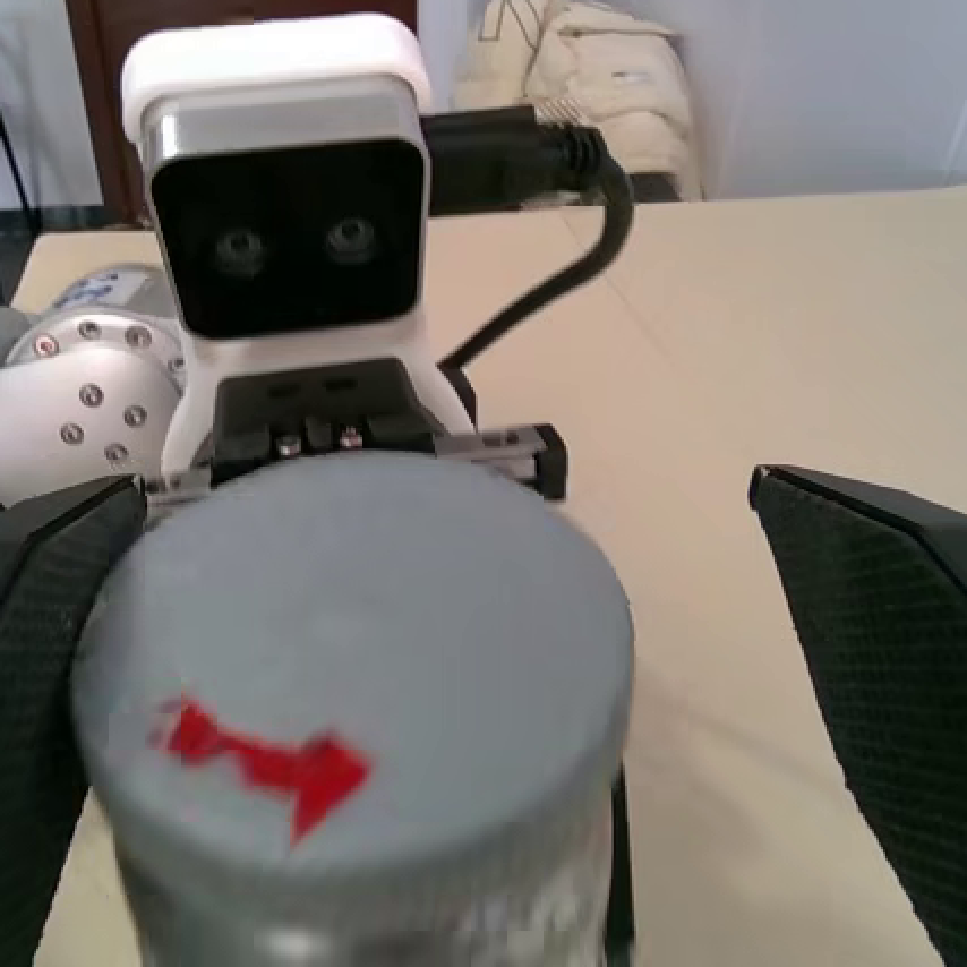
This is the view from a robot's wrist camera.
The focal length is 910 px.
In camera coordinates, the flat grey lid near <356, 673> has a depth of 7.1 cm.
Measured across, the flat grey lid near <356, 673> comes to 4.6 cm.
